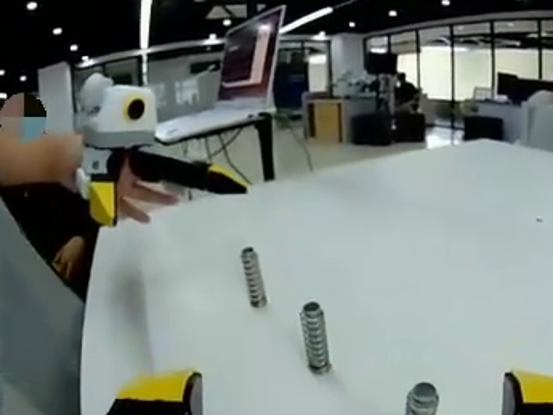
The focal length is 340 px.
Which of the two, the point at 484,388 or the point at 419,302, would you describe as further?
the point at 419,302

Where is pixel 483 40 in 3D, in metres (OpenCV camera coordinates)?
(3.293, -2.917, 4.444)

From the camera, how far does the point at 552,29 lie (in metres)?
3.481

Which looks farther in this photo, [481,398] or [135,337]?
[135,337]

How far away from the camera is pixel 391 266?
345 millimetres

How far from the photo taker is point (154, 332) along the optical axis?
0.295 metres

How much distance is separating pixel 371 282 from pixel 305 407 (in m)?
0.162

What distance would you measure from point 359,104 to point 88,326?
524.3 centimetres

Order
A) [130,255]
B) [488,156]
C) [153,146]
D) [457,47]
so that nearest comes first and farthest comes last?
[153,146] → [130,255] → [488,156] → [457,47]

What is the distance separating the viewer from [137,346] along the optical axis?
0.277m

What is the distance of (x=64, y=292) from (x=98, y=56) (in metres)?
6.284

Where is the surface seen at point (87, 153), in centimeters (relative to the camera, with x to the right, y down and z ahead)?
(-19.3, -5.6, 30.2)

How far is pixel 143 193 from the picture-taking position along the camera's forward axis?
1.256ft

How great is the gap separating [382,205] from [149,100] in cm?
38.0

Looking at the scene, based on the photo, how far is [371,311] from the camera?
27.9 cm

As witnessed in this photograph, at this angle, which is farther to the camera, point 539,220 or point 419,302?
point 539,220

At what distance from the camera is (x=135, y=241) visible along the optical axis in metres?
0.529

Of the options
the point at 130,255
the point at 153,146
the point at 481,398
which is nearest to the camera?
the point at 481,398

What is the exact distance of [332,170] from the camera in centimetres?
79.5

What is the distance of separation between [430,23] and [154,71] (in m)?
4.840

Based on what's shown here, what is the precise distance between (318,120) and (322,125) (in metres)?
0.109

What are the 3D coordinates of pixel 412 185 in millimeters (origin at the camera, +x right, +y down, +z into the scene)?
(261, -46, 619)

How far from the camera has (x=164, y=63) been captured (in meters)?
5.344
